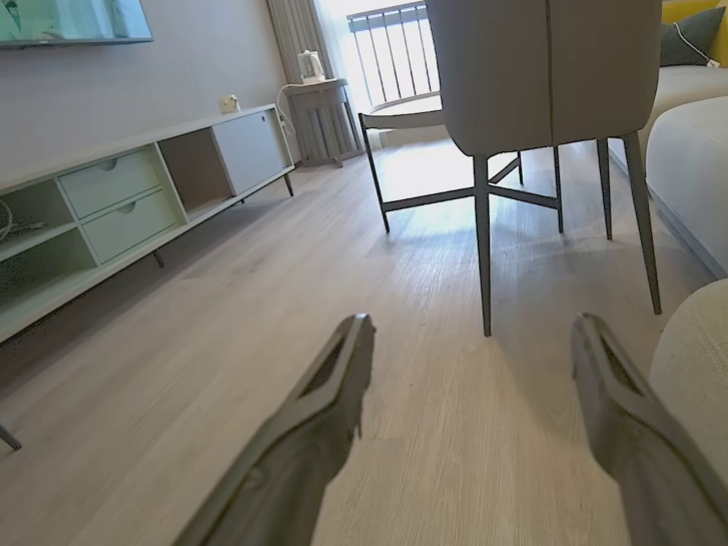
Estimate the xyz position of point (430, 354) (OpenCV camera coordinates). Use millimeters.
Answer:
(149, 182, 1109)

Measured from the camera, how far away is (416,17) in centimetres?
360.4

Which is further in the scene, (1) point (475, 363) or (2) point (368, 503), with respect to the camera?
(1) point (475, 363)

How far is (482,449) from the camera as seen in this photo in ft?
2.635

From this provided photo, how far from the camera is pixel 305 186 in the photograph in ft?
10.486

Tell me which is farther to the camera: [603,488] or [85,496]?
[85,496]

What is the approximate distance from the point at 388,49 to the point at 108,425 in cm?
334.2

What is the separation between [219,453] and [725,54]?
2.450m

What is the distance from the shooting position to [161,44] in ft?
8.958

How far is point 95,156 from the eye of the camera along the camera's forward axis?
1.788 metres

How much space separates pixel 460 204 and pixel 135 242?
1223 millimetres

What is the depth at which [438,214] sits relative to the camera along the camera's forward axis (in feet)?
6.617

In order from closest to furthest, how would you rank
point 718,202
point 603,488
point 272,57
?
point 603,488
point 718,202
point 272,57

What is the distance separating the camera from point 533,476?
0.721 meters

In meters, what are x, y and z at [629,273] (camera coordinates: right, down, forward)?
(0.673, 0.003, 1.162)

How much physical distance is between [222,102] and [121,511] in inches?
92.70

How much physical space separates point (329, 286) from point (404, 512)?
952 millimetres

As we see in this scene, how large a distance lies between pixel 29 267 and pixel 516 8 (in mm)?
1817

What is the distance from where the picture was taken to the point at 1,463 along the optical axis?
1.224 meters

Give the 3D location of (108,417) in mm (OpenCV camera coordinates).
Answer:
(-566, 325, 1271)

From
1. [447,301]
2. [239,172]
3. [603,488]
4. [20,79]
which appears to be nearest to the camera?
[603,488]

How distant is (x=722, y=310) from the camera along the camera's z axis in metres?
0.401

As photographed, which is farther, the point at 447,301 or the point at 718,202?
the point at 447,301
